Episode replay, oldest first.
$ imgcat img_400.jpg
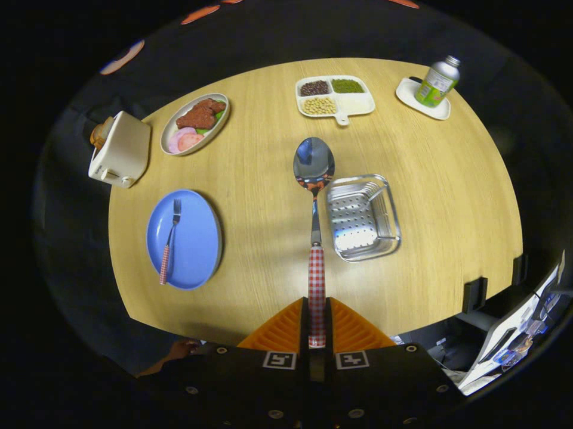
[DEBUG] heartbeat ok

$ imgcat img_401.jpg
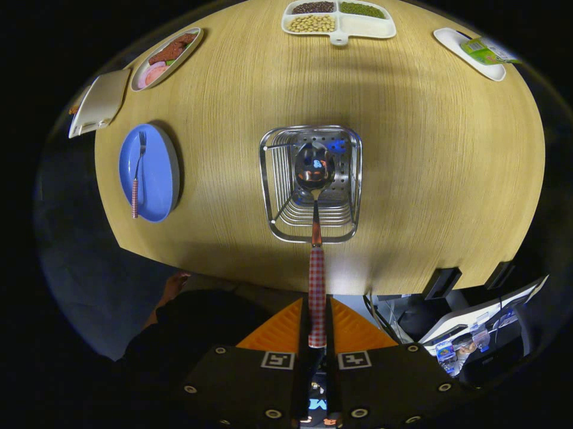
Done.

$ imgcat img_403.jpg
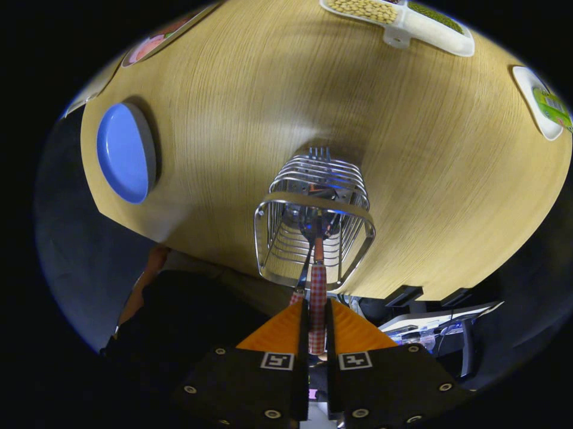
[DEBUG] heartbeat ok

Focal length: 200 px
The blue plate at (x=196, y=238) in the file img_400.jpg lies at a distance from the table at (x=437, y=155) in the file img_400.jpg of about 0.487 m.
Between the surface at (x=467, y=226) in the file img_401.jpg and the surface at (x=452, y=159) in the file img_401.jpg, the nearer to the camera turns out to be the surface at (x=452, y=159) in the file img_401.jpg.
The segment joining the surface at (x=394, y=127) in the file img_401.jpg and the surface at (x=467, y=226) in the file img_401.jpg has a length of 0.204 m.
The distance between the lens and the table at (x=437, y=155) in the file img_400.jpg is 0.269 m.
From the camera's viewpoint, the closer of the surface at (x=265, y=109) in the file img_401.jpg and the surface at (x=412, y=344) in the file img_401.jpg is the surface at (x=412, y=344) in the file img_401.jpg.
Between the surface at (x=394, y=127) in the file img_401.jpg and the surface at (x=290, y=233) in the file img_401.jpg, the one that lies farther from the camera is the surface at (x=290, y=233) in the file img_401.jpg.
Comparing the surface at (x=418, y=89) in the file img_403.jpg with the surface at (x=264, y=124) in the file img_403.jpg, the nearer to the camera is the surface at (x=418, y=89) in the file img_403.jpg.
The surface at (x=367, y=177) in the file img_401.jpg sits 0.215 m from the camera.
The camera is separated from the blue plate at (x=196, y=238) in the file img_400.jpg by 0.338 m.
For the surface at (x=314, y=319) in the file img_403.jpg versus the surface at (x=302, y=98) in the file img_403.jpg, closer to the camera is the surface at (x=314, y=319) in the file img_403.jpg.
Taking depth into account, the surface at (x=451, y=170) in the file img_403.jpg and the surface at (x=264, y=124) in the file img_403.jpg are 0.196 m apart.
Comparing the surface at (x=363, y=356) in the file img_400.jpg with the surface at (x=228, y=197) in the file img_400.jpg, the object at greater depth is the surface at (x=228, y=197) in the file img_400.jpg.
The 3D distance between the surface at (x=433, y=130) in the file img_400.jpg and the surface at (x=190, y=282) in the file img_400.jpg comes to 0.588 m.
